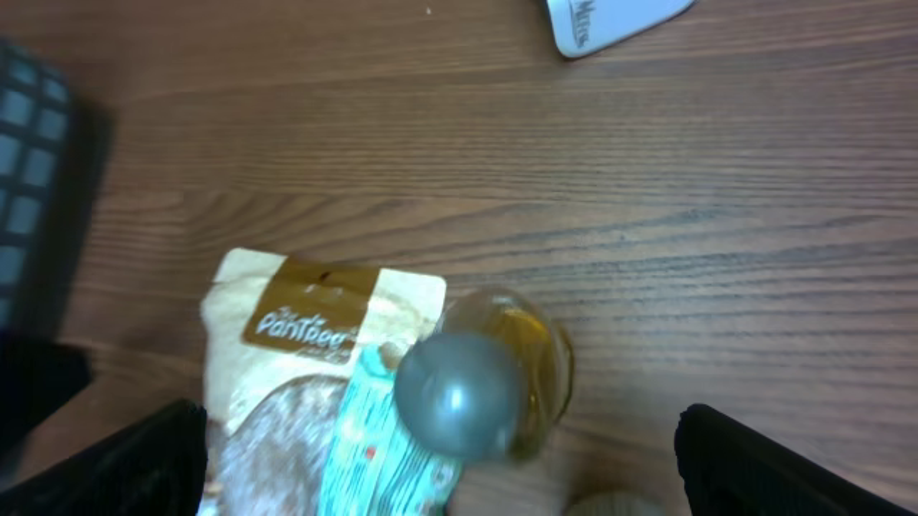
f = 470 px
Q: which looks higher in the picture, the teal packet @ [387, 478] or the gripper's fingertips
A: the gripper's fingertips
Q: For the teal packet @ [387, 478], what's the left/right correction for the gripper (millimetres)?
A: left by 33 mm
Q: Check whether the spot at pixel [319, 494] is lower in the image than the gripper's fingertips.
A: yes
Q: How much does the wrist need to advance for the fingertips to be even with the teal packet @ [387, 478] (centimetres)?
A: about 9 cm
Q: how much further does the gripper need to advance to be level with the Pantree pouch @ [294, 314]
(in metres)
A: about 0.17 m
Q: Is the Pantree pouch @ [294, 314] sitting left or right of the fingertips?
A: left
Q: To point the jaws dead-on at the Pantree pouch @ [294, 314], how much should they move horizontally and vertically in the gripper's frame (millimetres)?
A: left by 98 mm, down by 78 mm
